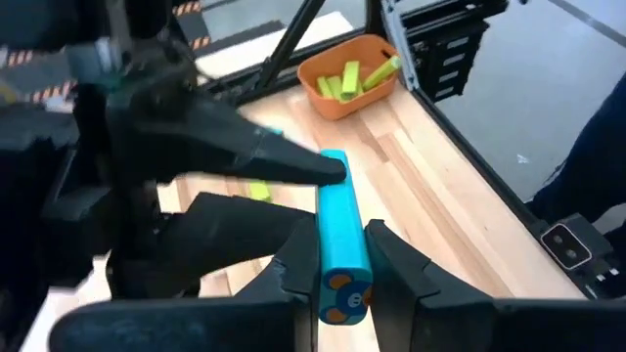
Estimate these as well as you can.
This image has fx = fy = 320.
Question: ok so the surface at [593, 39] and the surface at [247, 159], which one is further away from the camera in this shot
Answer: The surface at [593, 39], by depth.

Question: What's the distance to the surface at [530, 73] from the camera position? Measure in cm.
Answer: Roughly 170.8 cm from the viewpoint.

Question: Which one is farther, camera-wise: the surface at [369, 234] or the surface at [550, 74]?
Answer: That would be the surface at [550, 74].

Question: Okay, the surface at [171, 218] versus the surface at [198, 181]: which one's closer to the camera?
Answer: The surface at [171, 218], it seems.

